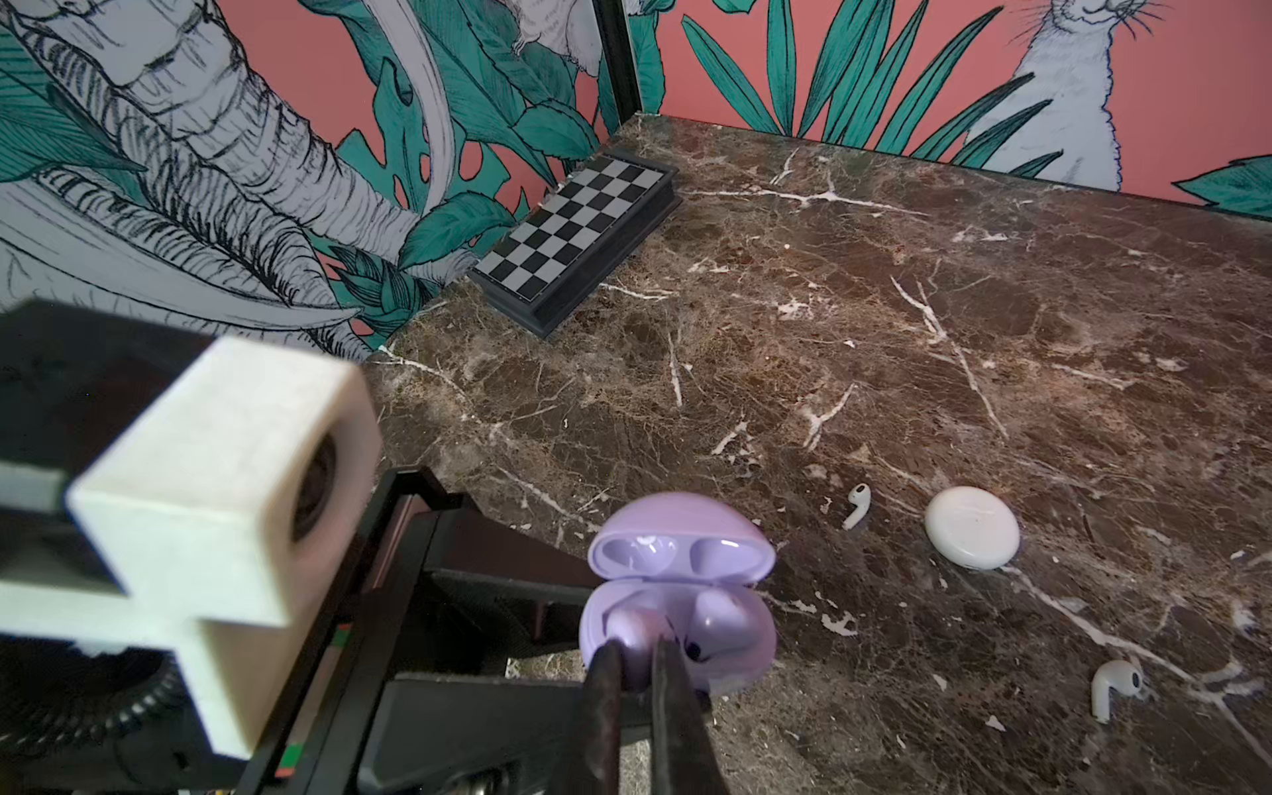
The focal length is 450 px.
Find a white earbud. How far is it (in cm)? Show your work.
Position in the image: (1119, 677)
Edges: (1091, 707), (1133, 665)
Span in the image = sqrt((1133 - 1091)^2 + (707 - 665)^2) = 59 px
Actual span ≈ 3.0 cm
Depth = focal length * actual span / span in the image = 450 * 3.0 / 59 = 22.9 cm
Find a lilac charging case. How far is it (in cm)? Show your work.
Position in the image: (678, 553)
Edges: (598, 587), (759, 597)
Span in the image = sqrt((759 - 598)^2 + (597 - 587)^2) = 161 px
Actual span ≈ 4.2 cm
Depth = focal length * actual span / span in the image = 450 * 4.2 / 161 = 11.7 cm
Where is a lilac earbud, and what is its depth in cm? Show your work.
Position in the image: (722, 625)
Edges: (686, 631), (748, 613)
Span in the image = sqrt((748 - 686)^2 + (631 - 613)^2) = 65 px
Actual span ≈ 1.6 cm
Depth = focal length * actual span / span in the image = 450 * 1.6 / 65 = 11.1 cm
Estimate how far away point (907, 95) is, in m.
0.493
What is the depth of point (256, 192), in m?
0.444
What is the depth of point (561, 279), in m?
0.476
